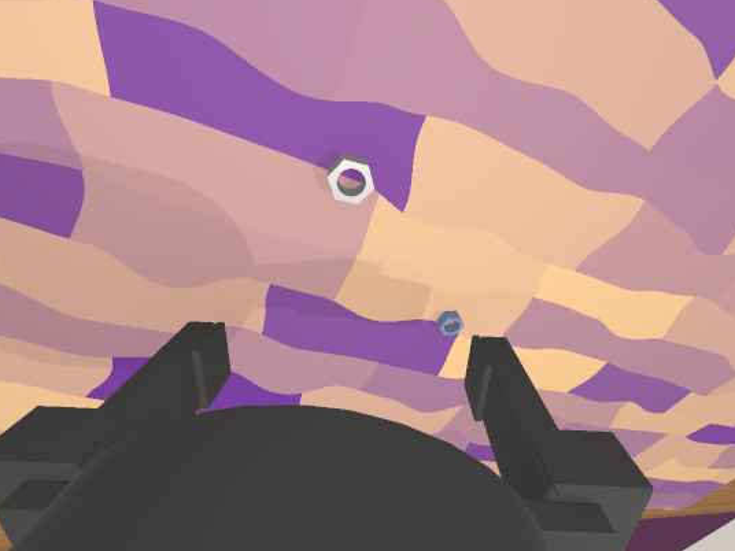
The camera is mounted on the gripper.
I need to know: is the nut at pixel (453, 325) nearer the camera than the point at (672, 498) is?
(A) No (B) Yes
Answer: (B) Yes
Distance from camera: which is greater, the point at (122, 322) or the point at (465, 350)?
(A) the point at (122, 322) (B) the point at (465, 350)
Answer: (B) the point at (465, 350)
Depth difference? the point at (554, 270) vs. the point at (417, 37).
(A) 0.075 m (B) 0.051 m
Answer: (B) 0.051 m
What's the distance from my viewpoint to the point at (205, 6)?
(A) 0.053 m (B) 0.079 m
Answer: (B) 0.079 m
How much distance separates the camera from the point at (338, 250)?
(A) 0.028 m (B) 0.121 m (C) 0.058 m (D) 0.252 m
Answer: (B) 0.121 m
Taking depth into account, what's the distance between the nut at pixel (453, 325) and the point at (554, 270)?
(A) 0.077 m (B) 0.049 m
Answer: (B) 0.049 m
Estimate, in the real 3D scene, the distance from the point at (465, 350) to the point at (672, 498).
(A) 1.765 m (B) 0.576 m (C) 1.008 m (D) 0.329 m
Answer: (D) 0.329 m
